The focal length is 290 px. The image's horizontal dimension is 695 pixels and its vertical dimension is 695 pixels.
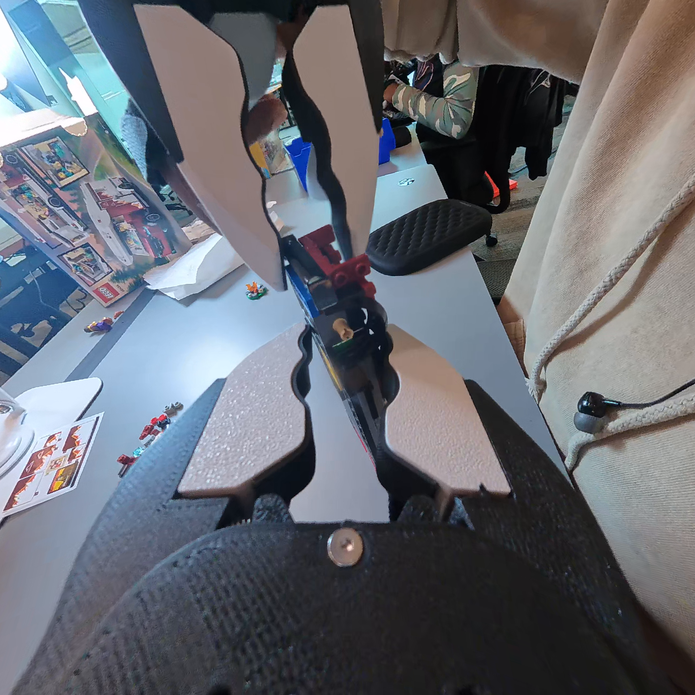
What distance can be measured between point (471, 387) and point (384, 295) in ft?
0.96

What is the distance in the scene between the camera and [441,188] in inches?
21.30

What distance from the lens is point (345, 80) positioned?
110 millimetres

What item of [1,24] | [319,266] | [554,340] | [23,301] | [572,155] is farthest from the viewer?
[23,301]

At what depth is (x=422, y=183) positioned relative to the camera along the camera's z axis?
0.58 metres

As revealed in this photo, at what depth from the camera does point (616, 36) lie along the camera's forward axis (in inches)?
6.44

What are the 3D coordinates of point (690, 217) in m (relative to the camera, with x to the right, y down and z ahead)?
(0.144, -0.055, 0.122)

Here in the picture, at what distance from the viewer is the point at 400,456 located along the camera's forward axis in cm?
7.0

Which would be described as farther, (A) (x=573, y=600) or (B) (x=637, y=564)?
(B) (x=637, y=564)

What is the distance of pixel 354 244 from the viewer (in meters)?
0.13

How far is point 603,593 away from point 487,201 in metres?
1.38

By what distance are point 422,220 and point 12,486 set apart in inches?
23.47

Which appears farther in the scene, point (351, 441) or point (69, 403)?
point (69, 403)

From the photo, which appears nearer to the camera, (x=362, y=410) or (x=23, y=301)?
(x=362, y=410)

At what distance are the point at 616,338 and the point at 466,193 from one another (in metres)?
1.19

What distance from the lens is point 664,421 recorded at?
12.8 cm

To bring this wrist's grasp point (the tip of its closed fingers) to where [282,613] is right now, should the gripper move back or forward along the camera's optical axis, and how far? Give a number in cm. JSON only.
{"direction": "back", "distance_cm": 10.2}

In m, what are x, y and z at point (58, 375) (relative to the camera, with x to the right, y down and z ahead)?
(-0.451, 0.044, 0.456)

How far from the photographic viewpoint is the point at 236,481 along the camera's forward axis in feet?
0.21

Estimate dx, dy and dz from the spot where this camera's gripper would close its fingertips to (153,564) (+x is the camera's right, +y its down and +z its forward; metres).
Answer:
(-0.033, 0.046, -0.094)

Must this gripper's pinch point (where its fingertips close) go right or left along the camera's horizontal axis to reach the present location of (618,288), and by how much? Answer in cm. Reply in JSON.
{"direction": "right", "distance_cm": 14.5}

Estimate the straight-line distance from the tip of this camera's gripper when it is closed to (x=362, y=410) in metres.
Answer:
0.04

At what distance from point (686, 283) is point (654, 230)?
2.7 cm

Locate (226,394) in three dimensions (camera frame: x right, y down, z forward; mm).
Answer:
(-36, 14, 86)

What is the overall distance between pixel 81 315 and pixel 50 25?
6012 millimetres

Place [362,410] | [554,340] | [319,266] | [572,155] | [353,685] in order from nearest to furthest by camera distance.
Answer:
[353,685] < [319,266] < [362,410] < [554,340] < [572,155]

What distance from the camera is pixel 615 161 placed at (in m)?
0.16
